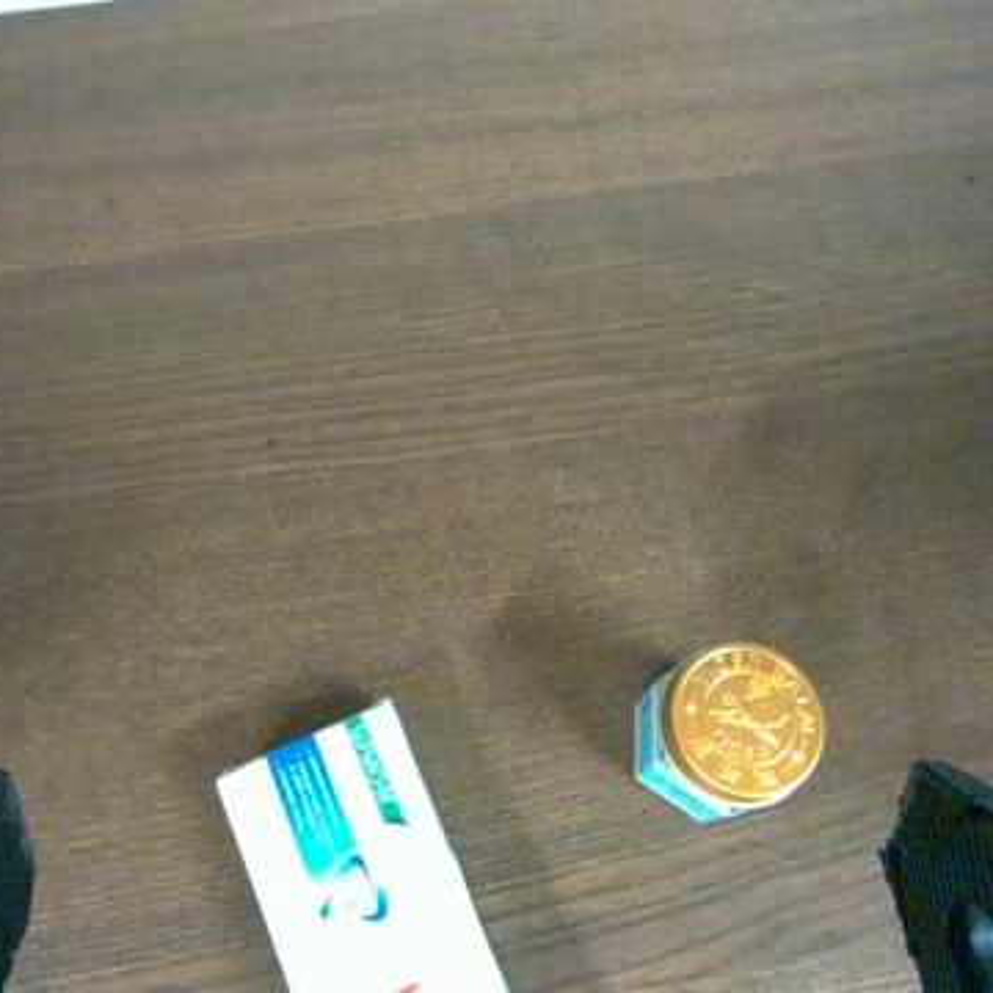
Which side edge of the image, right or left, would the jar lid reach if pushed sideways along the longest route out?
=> Left.
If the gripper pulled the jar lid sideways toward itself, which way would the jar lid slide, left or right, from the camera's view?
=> Left.
